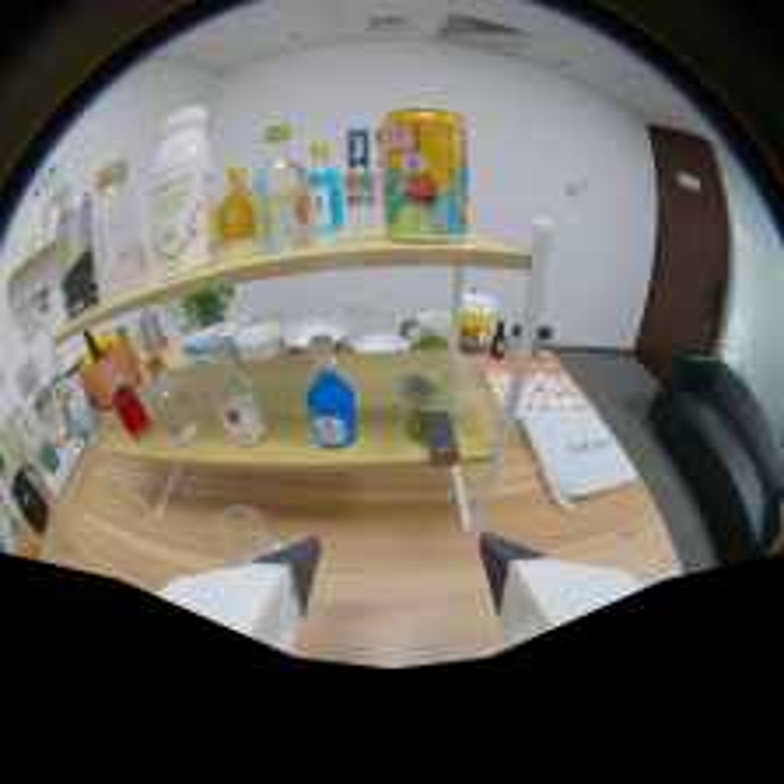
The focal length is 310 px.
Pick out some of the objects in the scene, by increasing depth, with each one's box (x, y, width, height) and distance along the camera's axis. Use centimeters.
1. yellow beverage can: [382, 108, 87, 134], 13.2 cm
2. clear glass bottle: [256, 126, 56, 126], 14.8 cm
3. blue glass bottle: [308, 144, 35, 90], 22.4 cm
4. blue glass bottle: [308, 336, 49, 112], 24.0 cm
5. clear glass bottle: [214, 346, 52, 102], 24.0 cm
6. clear glass bottle: [217, 164, 39, 84], 24.0 cm
7. clear glass bottle: [147, 354, 53, 90], 24.1 cm
8. clear drinking glass: [206, 504, 81, 63], 26.0 cm
9. two-tier shelf rack: [56, 217, 494, 319], 27.9 cm
10. green potted plant: [182, 287, 52, 45], 123.0 cm

